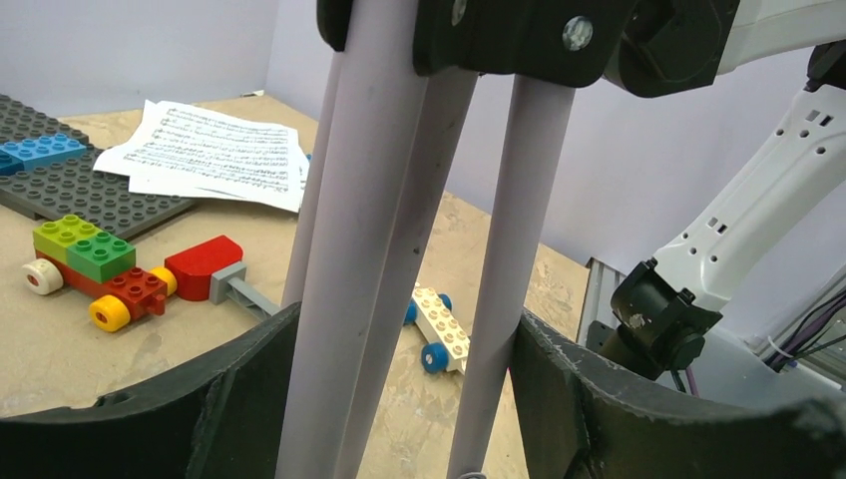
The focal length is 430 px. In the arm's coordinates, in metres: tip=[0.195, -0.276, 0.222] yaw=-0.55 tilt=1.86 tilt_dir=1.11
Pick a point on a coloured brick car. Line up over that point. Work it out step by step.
Coloured brick car: at (83, 261)
Going straight down, the gripper lands: below the image
Error right in the image ≈ -0.215 m
Error up in the image ≈ 0.159 m
Image right, in the arm's axes = (cos(yaw), sin(yaw)) = (cos(-0.55), sin(-0.55)) = (0.853, -0.523)
Image up, in the arm's axes = (-sin(yaw), cos(yaw)) = (0.523, 0.853)
Move = error right × image right + error up × image up = -0.215 × (0.853, -0.523) + 0.159 × (0.523, 0.853) = (-0.100, 0.248) m
Target = tip + move = (0.195, -0.276) + (-0.100, 0.248) = (0.095, -0.028) m
Length of the move = √((-0.100)² + 0.248²) = 0.267 m
Lined up before moving (within 0.02 m)? 0.267 ≥ 0.02, so no
